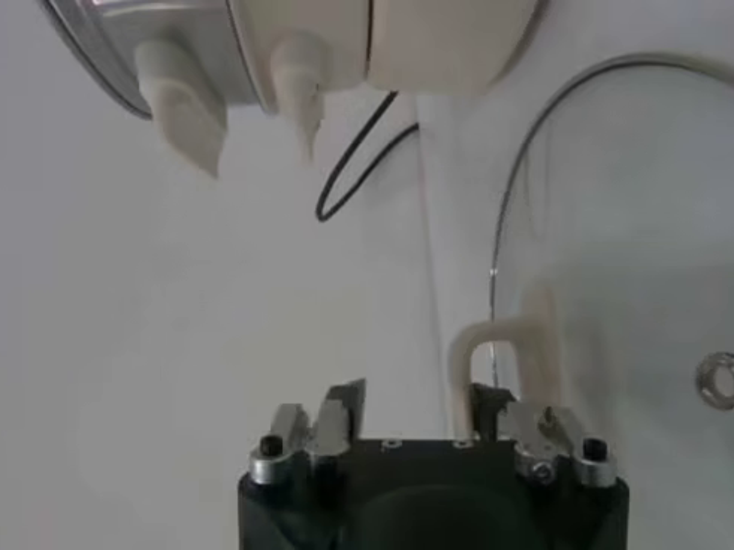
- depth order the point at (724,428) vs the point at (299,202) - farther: point at (299,202)
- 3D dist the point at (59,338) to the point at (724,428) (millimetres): 607
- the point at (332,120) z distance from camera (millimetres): 581
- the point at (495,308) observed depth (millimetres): 344
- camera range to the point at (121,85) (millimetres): 249
